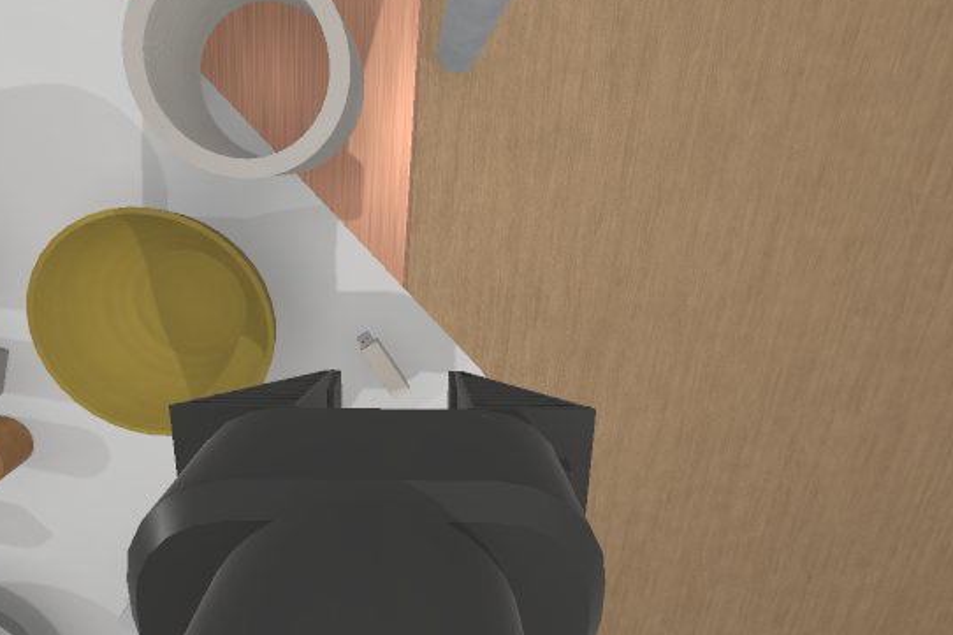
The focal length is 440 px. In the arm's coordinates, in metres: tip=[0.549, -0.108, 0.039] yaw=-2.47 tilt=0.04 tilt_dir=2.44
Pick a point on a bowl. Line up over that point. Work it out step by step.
Bowl: pixel (148, 315)
Spot straight below the gripper: (403, 310)
Offset right in the image ~ -0.146 m
Offset up in the image ~ -0.003 m
Image right, in the arm's axes = (cos(yaw), sin(yaw)) = (cos(-2.47), sin(-2.47)) = (-0.783, -0.622)
Image up, in the arm's axes = (-sin(yaw), cos(yaw)) = (0.622, -0.783)
Move = offset right * image right + offset up * image up = -0.146 * (-0.783, -0.622) + (-0.003) * (0.622, -0.783) = (0.112, 0.093) m
New position = tip + move = (0.549, -0.108) + (0.112, 0.093) = (0.661, -0.015) m
Length of the move = sqrt(0.112**2 + 0.093**2) = 0.146 m
Lined up to begin with (within 0.02 m)? 0.146 >= 0.02, so no
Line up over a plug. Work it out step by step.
Plug: pixel (382, 364)
Spot straight below the gripper: (403, 310)
Offset right in the image ~ -0.012 m
Offset up in the image ~ -0.031 m
Image right, in the arm's axes = (cos(yaw), sin(yaw)) = (cos(-2.47), sin(-2.47)) = (-0.783, -0.622)
Image up, in the arm's axes = (-sin(yaw), cos(yaw)) = (0.622, -0.783)
Move = offset right * image right + offset up * image up = -0.012 * (-0.783, -0.622) + (-0.031) * (0.622, -0.783) = (-0.010, 0.032) m
New position = tip + move = (0.549, -0.108) + (-0.010, 0.032) = (0.539, -0.076) m
Length of the move = sqrt((-0.010)**2 + 0.032**2) = 0.034 m
Lined up to begin with (within 0.02 m)? 0.034 >= 0.02, so no
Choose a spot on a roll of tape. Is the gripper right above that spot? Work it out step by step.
Roll of tape: pixel (181, 36)
Spot straight below the gripper: (403, 310)
Offset right in the image ~ -0.100 m
Offset up in the image ~ 0.139 m
Image right, in the arm's axes = (cos(yaw), sin(yaw)) = (cos(-2.47), sin(-2.47)) = (-0.783, -0.622)
Image up, in the arm's axes = (-sin(yaw), cos(yaw)) = (0.622, -0.783)
Move = offset right * image right + offset up * image up = -0.100 * (-0.783, -0.622) + 0.139 * (0.622, -0.783) = (0.165, -0.047) m
New position = tip + move = (0.549, -0.108) + (0.165, -0.047) = (0.714, -0.155) m
Length of the move = sqrt(0.165**2 + (-0.047)**2) = 0.172 m
Lined up (within 0.02 m)? 0.172 >= 0.02, so no
